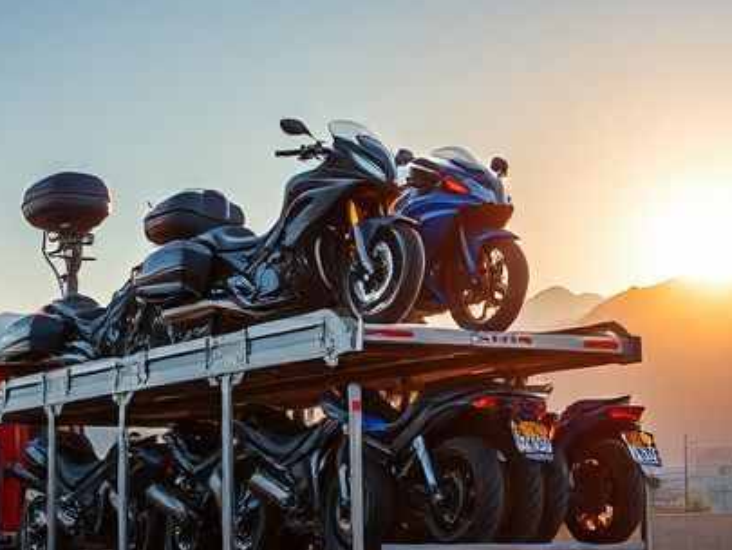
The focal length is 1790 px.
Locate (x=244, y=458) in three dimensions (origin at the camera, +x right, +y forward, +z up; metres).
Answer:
(-1.01, 14.92, -1.53)

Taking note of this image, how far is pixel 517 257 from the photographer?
1447 cm

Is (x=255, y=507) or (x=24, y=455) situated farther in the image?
(x=24, y=455)

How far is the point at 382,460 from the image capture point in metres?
13.5

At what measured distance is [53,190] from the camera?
22299 mm

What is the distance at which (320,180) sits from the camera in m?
14.7

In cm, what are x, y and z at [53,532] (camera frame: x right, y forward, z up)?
(-310, 1784, -256)

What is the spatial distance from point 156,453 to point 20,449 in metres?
5.00

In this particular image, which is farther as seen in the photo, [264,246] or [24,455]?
[24,455]

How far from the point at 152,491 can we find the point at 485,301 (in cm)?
382

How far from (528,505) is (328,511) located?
1586 mm

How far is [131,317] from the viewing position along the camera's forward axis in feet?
57.3

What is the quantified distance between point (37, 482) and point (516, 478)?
22.7 feet

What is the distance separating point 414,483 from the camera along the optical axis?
13.6m

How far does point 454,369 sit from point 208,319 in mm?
2412

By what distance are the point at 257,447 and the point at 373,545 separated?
6.27ft

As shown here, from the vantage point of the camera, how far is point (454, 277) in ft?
46.9

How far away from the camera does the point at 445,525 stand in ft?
44.3

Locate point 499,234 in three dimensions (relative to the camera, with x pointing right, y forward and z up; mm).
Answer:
(1079, 14409, 328)

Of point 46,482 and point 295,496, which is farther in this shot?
point 46,482

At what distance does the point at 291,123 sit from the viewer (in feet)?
48.3
